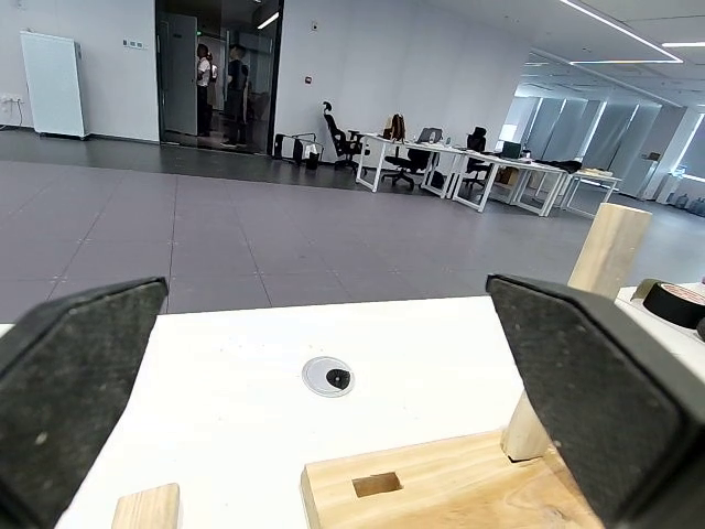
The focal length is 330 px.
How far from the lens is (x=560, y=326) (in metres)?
0.07

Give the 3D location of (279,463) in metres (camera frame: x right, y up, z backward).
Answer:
(-0.056, -0.152, -0.272)

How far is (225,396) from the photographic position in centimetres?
32.4

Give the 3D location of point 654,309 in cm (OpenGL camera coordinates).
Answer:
(61.7, -6.4, -67.0)

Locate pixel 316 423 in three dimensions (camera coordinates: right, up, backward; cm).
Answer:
(-3.0, -13.8, -31.3)

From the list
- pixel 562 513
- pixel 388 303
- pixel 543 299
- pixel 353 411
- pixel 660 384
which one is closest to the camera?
pixel 660 384

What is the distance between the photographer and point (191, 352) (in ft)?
1.21

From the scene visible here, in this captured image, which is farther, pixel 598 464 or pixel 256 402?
pixel 256 402

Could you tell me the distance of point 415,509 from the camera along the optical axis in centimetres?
23.3

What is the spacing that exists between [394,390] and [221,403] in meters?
0.18

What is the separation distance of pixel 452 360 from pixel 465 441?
155 mm

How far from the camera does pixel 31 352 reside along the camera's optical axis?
5.2cm

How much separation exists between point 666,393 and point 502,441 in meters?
0.29

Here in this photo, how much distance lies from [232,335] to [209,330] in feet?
0.10

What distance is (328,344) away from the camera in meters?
0.43

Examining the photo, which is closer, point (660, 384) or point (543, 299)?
point (660, 384)

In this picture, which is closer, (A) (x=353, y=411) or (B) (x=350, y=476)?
(B) (x=350, y=476)

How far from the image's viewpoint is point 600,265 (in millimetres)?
199

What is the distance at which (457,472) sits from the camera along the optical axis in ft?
0.87

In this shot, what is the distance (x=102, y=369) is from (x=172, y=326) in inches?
14.56

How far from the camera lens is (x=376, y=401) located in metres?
0.35

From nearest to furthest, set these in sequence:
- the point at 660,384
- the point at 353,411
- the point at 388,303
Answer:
1. the point at 660,384
2. the point at 353,411
3. the point at 388,303

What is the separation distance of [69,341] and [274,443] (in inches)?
10.33
